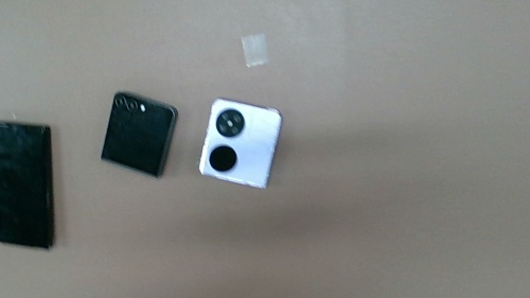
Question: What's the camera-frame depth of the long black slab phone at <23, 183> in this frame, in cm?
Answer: 49.9

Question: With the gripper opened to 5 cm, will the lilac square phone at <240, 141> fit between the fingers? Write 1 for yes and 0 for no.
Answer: 0

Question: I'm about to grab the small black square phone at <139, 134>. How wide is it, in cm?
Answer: 7.2

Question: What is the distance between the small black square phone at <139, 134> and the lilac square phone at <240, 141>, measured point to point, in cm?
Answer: 11.3

